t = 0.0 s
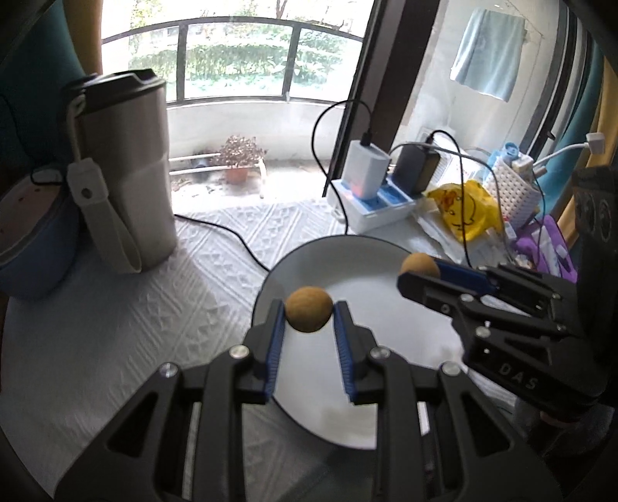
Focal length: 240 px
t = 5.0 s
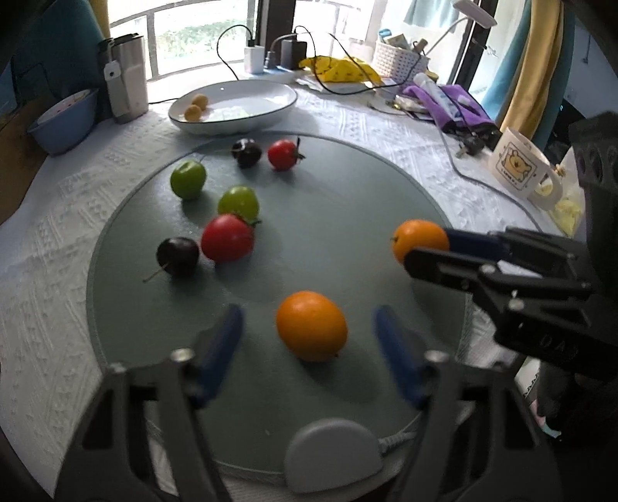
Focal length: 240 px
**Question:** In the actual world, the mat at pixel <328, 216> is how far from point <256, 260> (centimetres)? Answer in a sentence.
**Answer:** In the real scene, the mat at pixel <328, 216> and point <256, 260> are separated by 6.7 centimetres, point to point.

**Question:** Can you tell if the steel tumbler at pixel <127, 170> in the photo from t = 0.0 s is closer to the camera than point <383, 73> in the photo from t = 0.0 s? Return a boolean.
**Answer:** True

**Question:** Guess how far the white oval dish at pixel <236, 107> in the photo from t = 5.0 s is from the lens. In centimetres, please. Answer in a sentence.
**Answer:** The range from the camera to the white oval dish at pixel <236, 107> in the photo from t = 5.0 s is 29.0 centimetres.

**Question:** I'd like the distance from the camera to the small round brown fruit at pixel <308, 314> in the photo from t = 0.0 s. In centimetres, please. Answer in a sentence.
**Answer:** The range from the camera to the small round brown fruit at pixel <308, 314> in the photo from t = 0.0 s is 10.9 centimetres.

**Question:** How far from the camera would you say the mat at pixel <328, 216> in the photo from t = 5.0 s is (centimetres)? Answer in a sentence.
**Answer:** In camera coordinates, the mat at pixel <328, 216> in the photo from t = 5.0 s has a depth of 18.2 centimetres.

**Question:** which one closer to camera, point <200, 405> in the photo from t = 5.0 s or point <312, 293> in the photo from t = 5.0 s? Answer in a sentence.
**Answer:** Of point <200, 405> in the photo from t = 5.0 s and point <312, 293> in the photo from t = 5.0 s, the shallower in depth is point <200, 405> in the photo from t = 5.0 s.

